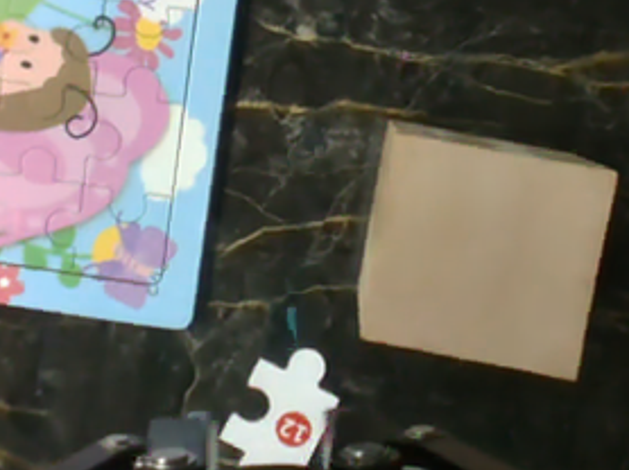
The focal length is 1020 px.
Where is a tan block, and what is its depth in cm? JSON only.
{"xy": [492, 206], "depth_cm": 27.4}
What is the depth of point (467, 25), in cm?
33.0
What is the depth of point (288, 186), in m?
0.338
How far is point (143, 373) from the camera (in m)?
0.345
